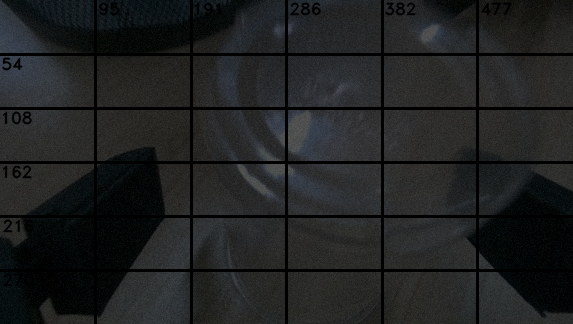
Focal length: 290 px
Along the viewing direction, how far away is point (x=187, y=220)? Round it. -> Approximately 13 centimetres.
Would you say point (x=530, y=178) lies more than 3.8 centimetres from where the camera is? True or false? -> true
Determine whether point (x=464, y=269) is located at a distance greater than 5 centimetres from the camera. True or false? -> true
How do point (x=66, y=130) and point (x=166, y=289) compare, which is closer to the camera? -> Point (x=166, y=289), by the look of it.
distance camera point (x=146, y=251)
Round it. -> Around 12 centimetres.
